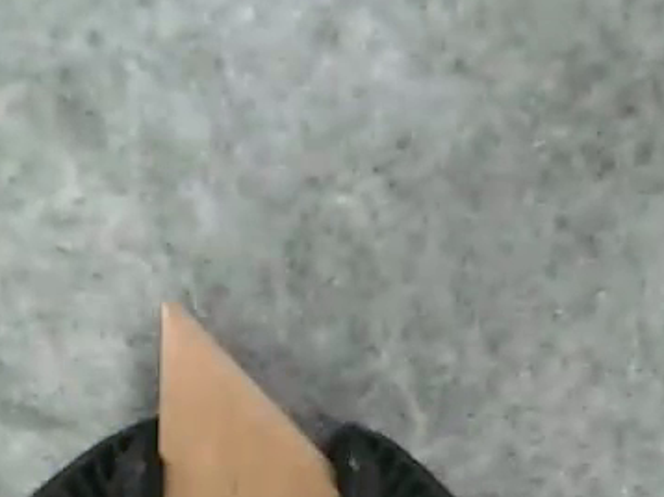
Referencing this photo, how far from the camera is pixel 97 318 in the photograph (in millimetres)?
110

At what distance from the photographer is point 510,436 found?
0.120 metres

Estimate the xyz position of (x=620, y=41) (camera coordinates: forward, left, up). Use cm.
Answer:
(11.1, -3.7, 2.6)

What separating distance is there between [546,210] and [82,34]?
0.209 ft

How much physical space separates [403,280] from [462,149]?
1.9cm

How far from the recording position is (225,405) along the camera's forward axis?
4.24 inches

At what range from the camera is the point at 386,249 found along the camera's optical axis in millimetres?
113

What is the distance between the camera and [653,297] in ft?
0.391

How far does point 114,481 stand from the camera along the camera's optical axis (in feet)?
0.334

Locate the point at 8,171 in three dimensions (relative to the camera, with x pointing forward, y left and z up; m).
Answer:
(0.105, 0.041, 0.010)

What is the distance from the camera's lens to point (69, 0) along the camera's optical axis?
102mm

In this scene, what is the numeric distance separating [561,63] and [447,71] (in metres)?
0.015

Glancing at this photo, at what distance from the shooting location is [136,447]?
0.106 m

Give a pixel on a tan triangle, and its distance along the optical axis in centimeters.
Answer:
(217, 410), 10.8 centimeters
